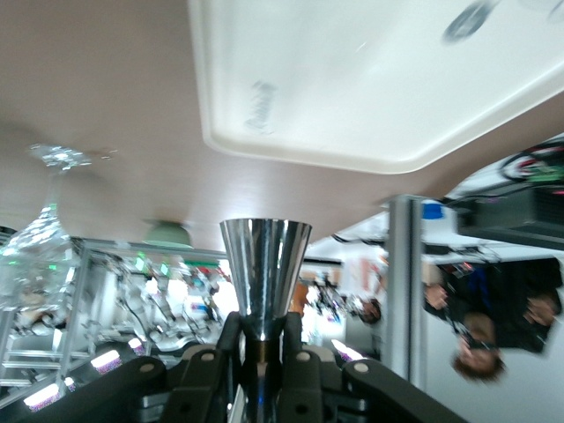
### Is pixel 60,159 nearer to the point the photo was taken from than pixel 330,372?
No

### Compared with pixel 403,162, is pixel 477,293 farther from the camera?
Yes

### Find the distance between pixel 212,16 and the camera. No need to be exact.
I'd say 19 cm.

### Depth reading at pixel 527,308? No need to be exact.
Close to 151 cm.

### Please tell me the depth of pixel 270,189 as seen from the camera. No need to be exact.
About 53 cm from the camera.

